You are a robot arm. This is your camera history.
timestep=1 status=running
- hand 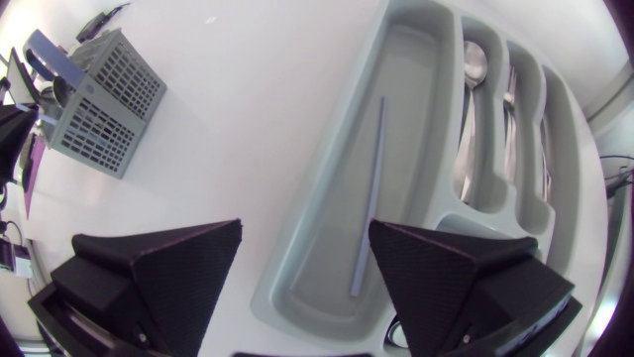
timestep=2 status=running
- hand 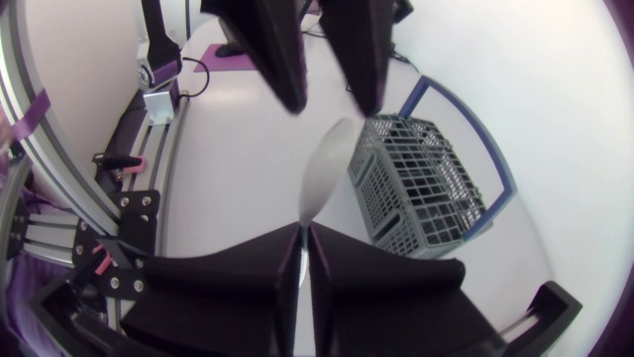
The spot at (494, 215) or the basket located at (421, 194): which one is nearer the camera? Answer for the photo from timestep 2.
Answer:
The spot at (494, 215).
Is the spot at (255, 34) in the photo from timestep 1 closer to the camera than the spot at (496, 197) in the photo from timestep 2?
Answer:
Yep.
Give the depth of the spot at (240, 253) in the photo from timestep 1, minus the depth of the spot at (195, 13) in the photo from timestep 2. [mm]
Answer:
-1761 mm.
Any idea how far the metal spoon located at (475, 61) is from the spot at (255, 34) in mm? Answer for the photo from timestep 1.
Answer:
280 mm.
